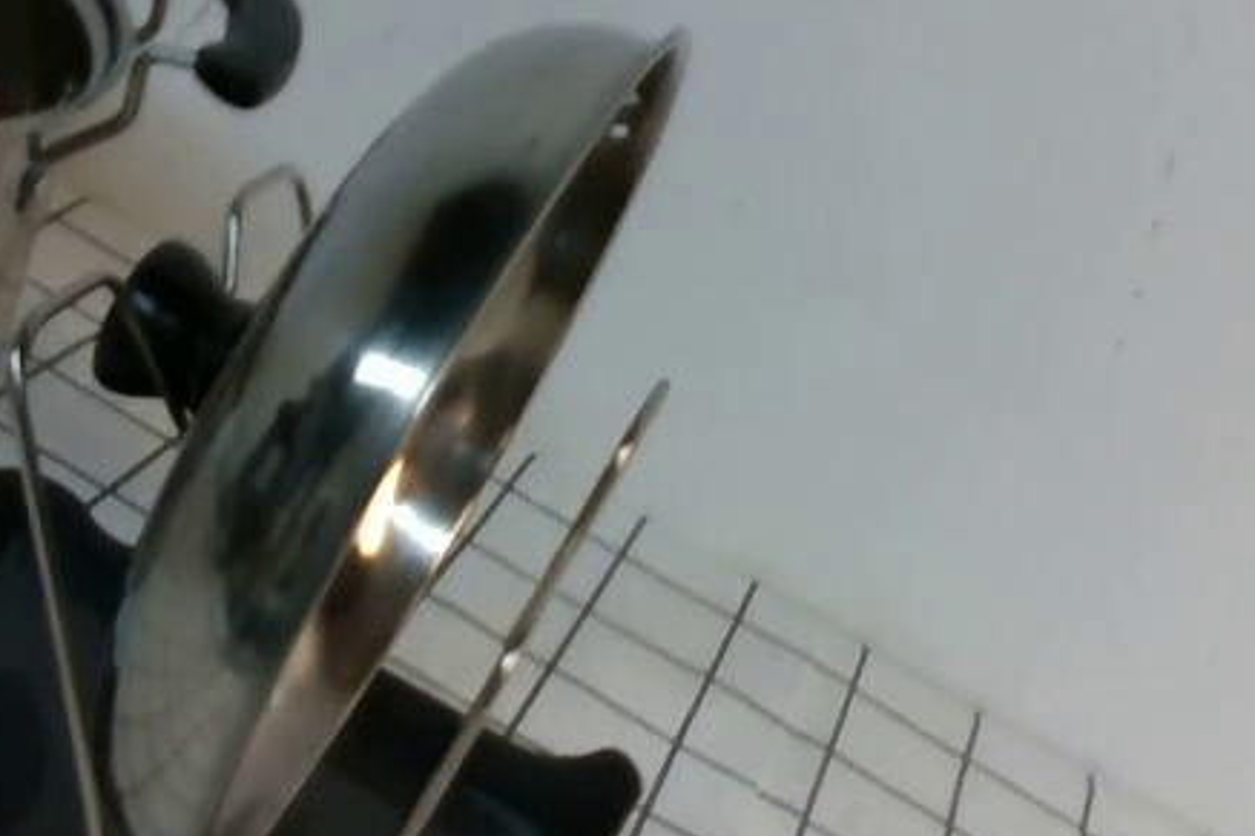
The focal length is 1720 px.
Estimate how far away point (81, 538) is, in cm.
50.8
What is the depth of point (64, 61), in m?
0.511
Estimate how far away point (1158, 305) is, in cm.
57.9
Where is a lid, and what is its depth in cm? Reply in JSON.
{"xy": [343, 443], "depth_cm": 28.9}
